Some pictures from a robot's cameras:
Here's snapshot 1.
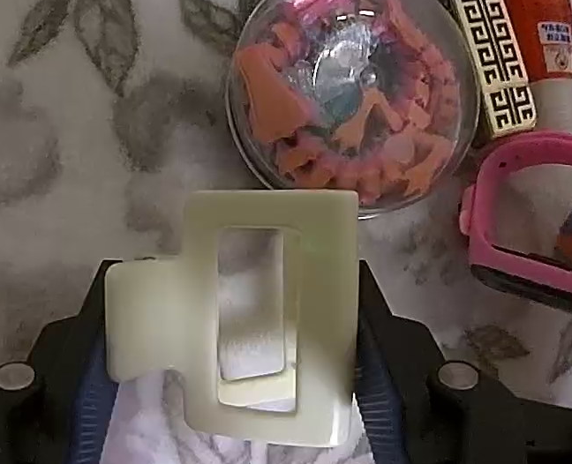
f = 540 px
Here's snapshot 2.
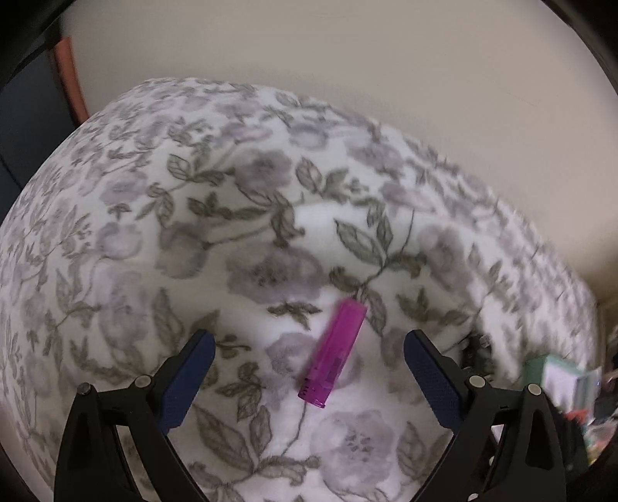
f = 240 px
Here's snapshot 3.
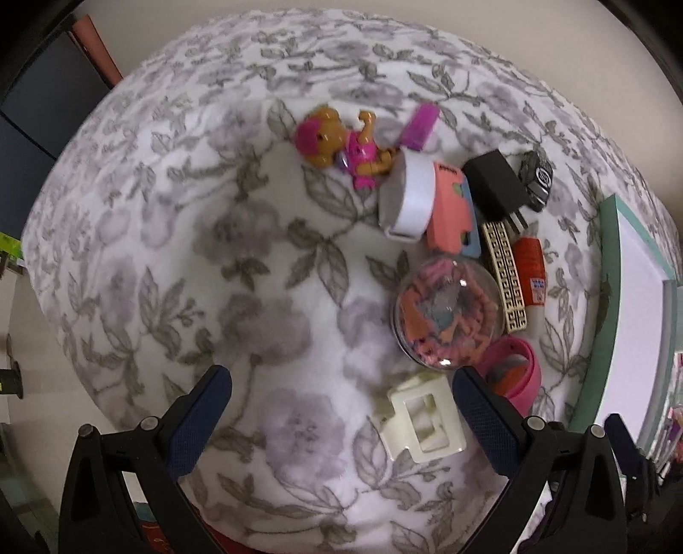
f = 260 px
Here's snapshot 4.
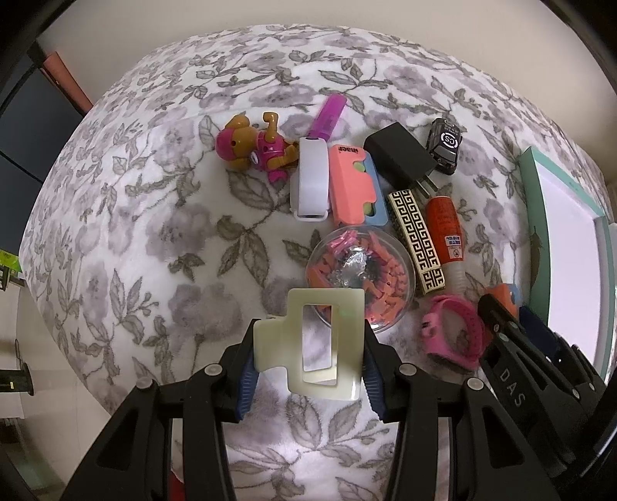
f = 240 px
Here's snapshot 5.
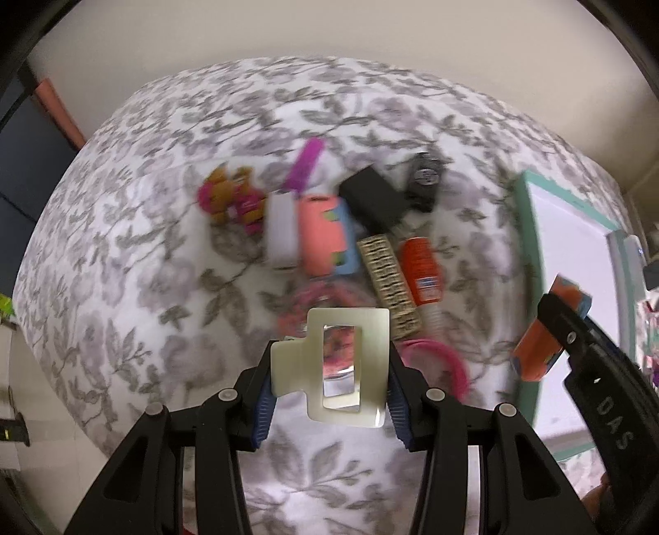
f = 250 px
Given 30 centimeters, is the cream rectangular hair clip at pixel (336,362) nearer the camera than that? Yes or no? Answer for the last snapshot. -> Yes.
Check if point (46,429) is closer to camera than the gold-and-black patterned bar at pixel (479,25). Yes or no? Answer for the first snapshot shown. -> Yes.
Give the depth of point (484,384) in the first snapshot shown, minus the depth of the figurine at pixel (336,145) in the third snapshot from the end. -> -8.1 centimeters.
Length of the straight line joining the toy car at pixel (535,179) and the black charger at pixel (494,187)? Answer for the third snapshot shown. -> 5.3 centimeters.
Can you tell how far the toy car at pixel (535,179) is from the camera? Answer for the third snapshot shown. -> 15.5 centimeters.
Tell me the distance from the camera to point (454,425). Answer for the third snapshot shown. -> 12.3 centimeters.
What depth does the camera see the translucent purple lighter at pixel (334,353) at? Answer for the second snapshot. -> 15.1 centimeters.
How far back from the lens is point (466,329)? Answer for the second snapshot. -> 17.6 centimeters.
